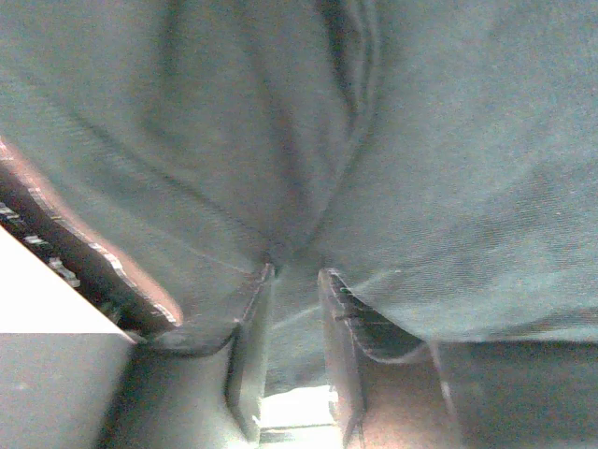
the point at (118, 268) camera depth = 0.20 m
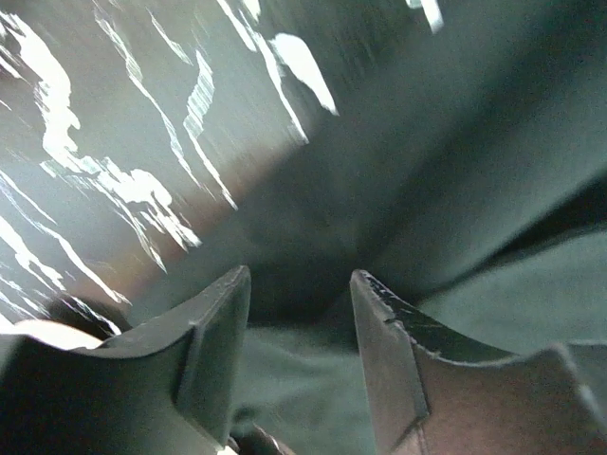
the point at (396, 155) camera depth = 0.14 m
